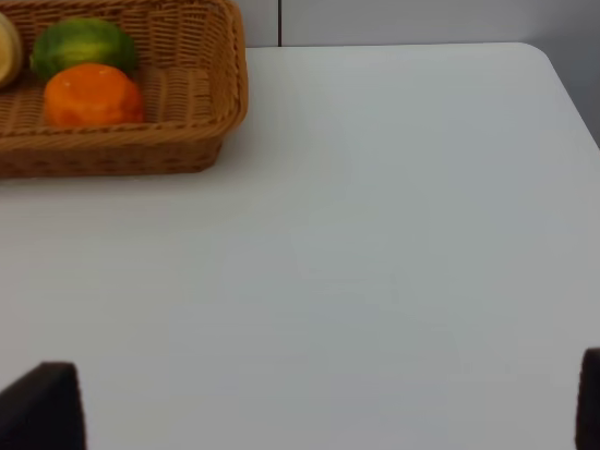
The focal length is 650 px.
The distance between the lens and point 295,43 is 67.8 cm.
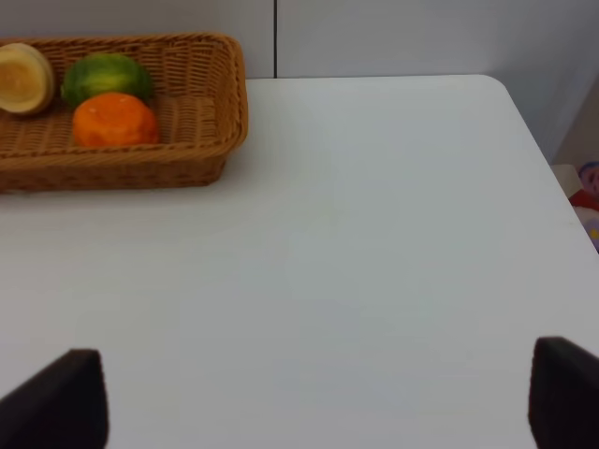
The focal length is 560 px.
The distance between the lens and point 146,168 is 50.1 cm.
